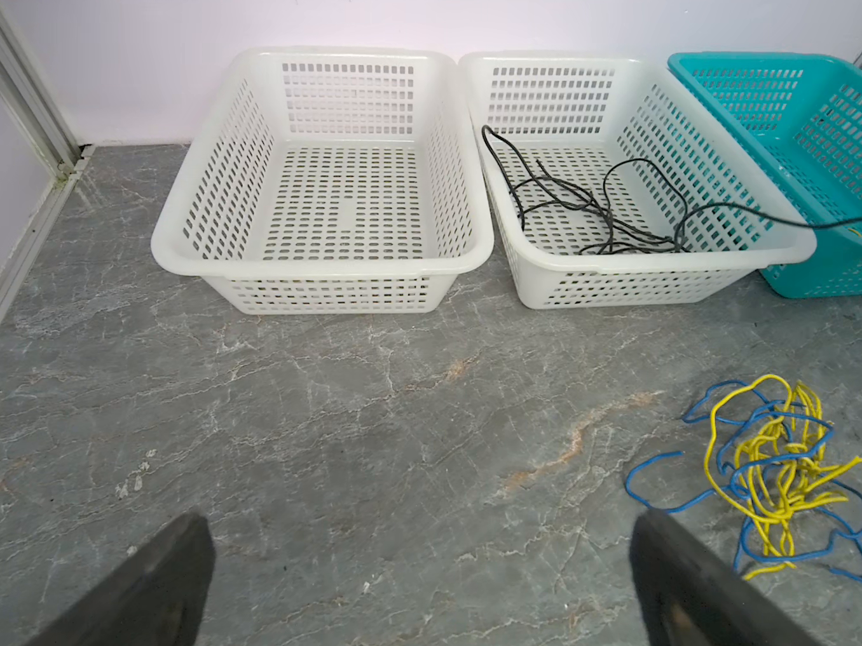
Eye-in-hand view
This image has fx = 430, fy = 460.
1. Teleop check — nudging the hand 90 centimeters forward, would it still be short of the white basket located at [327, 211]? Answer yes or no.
no
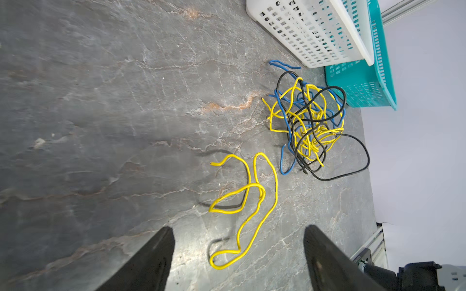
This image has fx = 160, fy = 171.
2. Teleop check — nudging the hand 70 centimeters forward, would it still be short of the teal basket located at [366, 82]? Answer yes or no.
no
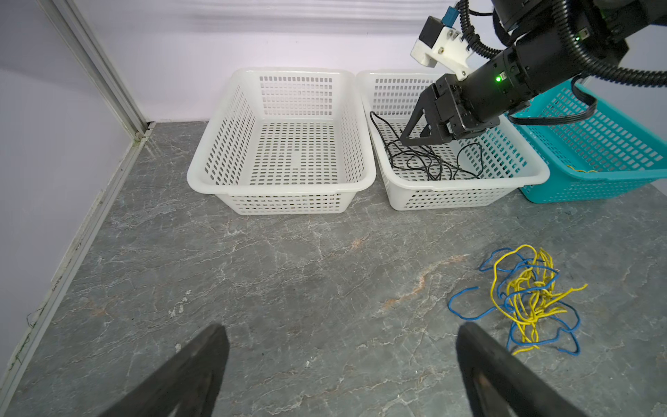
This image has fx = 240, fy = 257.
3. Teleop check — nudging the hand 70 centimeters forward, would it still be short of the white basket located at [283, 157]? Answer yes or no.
no
